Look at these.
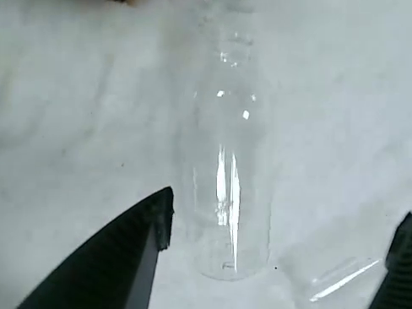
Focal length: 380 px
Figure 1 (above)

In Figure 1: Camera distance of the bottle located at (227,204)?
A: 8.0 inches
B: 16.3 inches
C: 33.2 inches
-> A: 8.0 inches
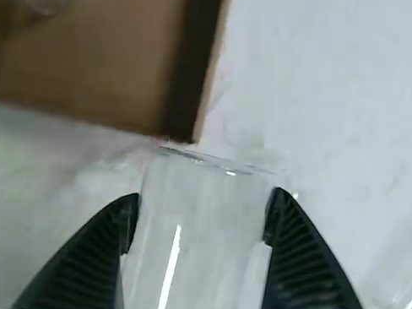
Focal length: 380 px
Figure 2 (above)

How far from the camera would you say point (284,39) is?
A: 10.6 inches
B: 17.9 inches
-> A: 10.6 inches
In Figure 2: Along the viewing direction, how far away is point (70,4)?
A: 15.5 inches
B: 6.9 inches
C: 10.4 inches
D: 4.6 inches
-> C: 10.4 inches
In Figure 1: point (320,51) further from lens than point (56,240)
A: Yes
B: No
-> B: No
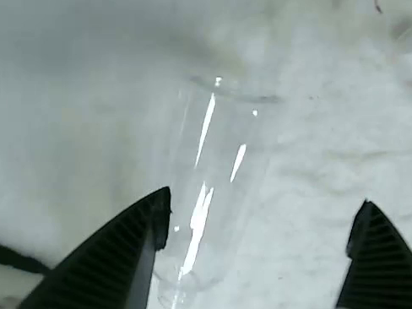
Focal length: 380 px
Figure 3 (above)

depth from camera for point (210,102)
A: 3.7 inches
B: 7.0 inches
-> B: 7.0 inches
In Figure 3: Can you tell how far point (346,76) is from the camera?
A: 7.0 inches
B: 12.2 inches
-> A: 7.0 inches
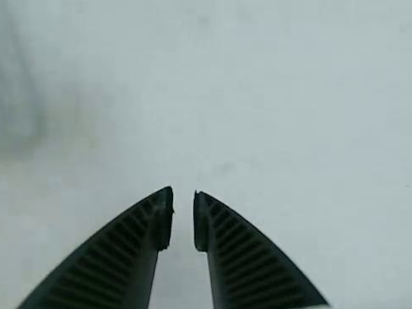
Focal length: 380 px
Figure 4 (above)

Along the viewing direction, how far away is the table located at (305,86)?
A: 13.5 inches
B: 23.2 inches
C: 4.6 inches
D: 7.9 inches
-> D: 7.9 inches
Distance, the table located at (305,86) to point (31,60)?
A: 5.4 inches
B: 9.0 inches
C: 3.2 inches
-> A: 5.4 inches
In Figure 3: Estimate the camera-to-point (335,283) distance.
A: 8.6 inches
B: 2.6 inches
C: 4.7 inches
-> A: 8.6 inches
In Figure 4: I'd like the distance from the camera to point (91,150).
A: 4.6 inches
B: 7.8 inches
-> B: 7.8 inches
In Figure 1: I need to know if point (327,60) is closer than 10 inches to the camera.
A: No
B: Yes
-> B: Yes
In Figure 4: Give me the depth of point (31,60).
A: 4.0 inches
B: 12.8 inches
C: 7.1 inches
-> C: 7.1 inches
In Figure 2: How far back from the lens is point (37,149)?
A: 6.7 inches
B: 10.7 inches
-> B: 10.7 inches
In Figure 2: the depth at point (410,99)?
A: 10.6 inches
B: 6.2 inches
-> A: 10.6 inches
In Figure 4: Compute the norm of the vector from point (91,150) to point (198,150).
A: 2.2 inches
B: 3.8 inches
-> A: 2.2 inches
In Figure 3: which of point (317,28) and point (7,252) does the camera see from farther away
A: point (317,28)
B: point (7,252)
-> B: point (7,252)
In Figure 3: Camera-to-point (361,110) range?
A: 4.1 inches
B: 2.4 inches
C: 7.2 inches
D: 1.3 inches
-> C: 7.2 inches
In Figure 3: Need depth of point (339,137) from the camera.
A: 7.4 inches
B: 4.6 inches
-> A: 7.4 inches
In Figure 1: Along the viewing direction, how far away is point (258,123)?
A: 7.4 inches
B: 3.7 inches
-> A: 7.4 inches
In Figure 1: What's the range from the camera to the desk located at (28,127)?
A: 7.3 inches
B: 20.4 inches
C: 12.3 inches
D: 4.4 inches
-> A: 7.3 inches
